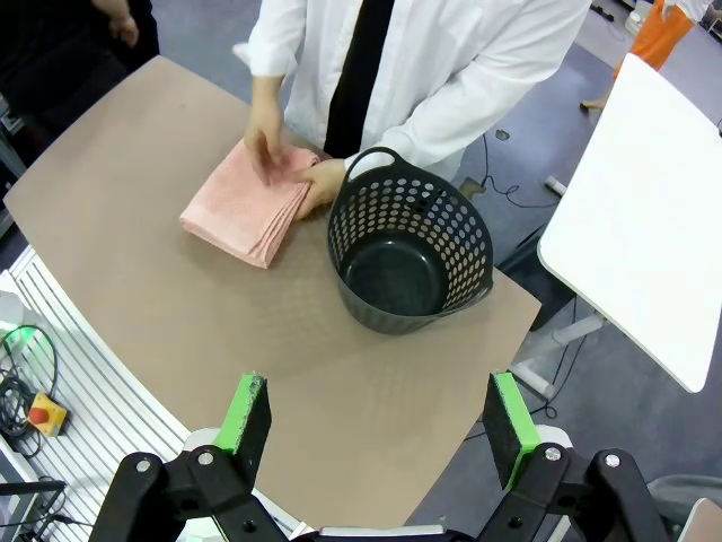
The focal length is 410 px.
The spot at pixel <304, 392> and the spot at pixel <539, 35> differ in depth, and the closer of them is the spot at pixel <539, 35>.
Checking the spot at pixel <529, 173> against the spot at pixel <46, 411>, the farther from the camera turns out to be the spot at pixel <529, 173>.
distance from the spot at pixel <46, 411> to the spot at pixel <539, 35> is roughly 118.0 centimetres
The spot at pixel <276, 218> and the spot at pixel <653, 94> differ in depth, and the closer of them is the spot at pixel <276, 218>.
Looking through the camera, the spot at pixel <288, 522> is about 71.3 centimetres away.
